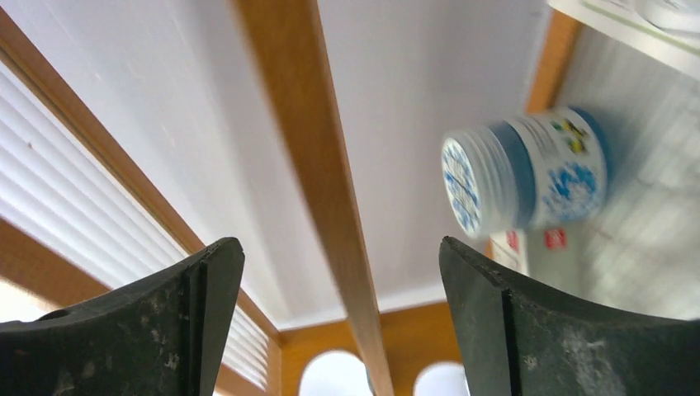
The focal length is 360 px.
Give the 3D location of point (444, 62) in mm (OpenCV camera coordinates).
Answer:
(66, -99, 256)

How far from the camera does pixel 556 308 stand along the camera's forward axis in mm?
73

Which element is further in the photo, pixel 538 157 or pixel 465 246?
pixel 538 157

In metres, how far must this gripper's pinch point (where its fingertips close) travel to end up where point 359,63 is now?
0.15

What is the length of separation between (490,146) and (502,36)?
10.2cm

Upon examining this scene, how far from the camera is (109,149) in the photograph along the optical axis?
0.27 m

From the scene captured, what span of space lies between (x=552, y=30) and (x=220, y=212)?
0.30 m

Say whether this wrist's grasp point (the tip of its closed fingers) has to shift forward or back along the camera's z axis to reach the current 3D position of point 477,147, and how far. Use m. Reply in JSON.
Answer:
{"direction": "forward", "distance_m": 0.047}

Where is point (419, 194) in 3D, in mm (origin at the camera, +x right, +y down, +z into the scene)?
(67, -6, 354)

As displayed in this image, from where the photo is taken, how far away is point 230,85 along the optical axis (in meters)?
0.25

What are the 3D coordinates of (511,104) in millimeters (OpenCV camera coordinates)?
(129, -78, 289)

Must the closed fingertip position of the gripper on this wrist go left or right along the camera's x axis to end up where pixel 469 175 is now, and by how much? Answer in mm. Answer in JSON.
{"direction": "right", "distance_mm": 70}

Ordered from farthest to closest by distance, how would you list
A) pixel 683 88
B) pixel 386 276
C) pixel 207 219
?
1. pixel 386 276
2. pixel 207 219
3. pixel 683 88

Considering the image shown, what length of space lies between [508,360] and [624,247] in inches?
6.75

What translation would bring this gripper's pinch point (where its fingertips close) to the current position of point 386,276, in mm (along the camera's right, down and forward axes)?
(49, 79, 309)

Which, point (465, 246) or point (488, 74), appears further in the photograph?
point (488, 74)

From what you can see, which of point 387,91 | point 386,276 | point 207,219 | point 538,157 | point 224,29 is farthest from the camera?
point 386,276

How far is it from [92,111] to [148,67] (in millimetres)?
58

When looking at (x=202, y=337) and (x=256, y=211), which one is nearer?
(x=202, y=337)

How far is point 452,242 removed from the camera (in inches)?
5.30

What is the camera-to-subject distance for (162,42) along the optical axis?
0.750 ft

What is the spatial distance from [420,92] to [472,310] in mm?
199

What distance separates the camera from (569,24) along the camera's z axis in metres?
0.21

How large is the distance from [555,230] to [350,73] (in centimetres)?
17.3

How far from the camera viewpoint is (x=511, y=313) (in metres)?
0.08

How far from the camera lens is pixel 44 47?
224mm

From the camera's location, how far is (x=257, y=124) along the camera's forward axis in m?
0.28
